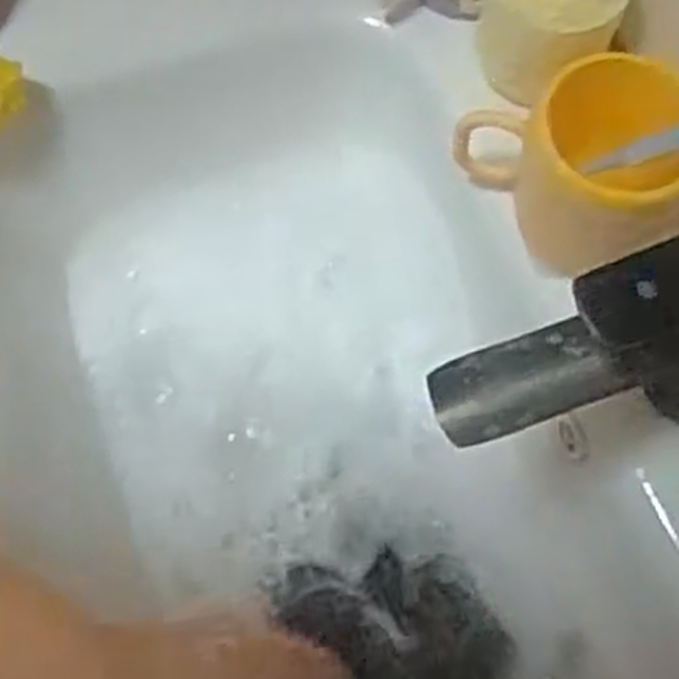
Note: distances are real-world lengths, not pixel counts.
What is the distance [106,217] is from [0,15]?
0.143 m

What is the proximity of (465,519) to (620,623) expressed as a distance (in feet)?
0.319

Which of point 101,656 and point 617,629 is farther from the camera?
point 617,629

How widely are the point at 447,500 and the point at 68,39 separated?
1.191ft

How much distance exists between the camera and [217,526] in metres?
0.642

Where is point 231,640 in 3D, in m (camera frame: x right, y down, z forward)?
(-0.036, 0.100, 0.384)

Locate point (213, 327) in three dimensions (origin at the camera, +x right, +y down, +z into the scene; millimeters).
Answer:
(-77, -9, 667)

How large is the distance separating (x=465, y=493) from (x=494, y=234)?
0.157m

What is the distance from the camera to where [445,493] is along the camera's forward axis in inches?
24.85

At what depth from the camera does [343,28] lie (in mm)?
668

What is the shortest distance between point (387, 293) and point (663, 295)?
0.794ft

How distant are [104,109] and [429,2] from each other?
0.711 ft

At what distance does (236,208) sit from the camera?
67.8 centimetres

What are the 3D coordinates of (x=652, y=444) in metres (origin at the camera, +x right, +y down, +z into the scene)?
(0.168, 0.055, 0.582)

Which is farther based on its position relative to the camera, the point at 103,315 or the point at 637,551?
the point at 103,315

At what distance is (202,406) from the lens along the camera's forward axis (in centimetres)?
65.8

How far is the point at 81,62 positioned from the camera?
0.659 metres

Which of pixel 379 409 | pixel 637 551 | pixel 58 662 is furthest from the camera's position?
pixel 379 409

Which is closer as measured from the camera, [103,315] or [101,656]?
[101,656]

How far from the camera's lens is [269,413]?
0.657m

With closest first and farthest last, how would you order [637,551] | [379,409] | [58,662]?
[58,662], [637,551], [379,409]

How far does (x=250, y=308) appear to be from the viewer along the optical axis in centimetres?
67.0

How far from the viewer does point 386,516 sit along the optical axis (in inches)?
25.06
